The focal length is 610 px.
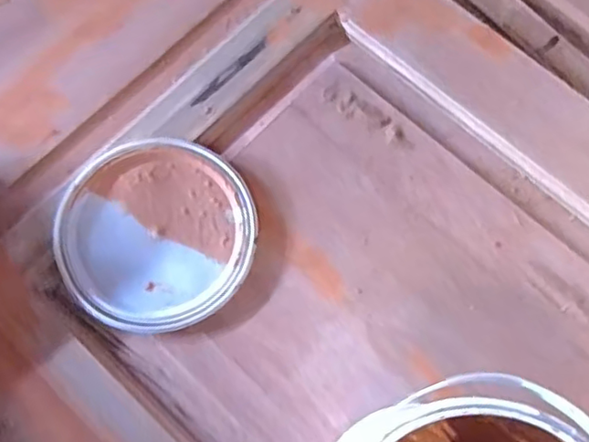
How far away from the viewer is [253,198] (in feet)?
1.850

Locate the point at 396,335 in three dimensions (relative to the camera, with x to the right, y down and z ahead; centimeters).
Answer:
(9.0, 10.1, 53.1)

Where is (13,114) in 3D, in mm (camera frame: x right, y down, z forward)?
(-277, -105, 596)

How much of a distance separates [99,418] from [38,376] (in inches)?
2.50

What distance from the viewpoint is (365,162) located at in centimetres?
56.7

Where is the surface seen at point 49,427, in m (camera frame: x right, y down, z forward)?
(-0.201, 0.170, 0.498)

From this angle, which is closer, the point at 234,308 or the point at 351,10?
the point at 234,308

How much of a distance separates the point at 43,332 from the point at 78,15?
329mm

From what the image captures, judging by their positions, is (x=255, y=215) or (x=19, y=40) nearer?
(x=255, y=215)

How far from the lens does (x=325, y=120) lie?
0.591m

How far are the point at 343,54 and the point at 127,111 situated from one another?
227mm

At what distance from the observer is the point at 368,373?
52.4cm

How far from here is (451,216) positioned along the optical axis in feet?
1.819

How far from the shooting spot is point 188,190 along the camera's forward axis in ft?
1.868

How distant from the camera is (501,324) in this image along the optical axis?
535 millimetres

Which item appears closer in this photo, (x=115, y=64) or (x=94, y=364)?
(x=94, y=364)

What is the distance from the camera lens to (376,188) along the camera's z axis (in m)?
0.556

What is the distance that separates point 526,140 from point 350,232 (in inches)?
8.06

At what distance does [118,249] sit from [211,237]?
0.280 feet

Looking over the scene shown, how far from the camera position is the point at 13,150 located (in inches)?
23.18

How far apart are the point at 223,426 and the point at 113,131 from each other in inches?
11.80
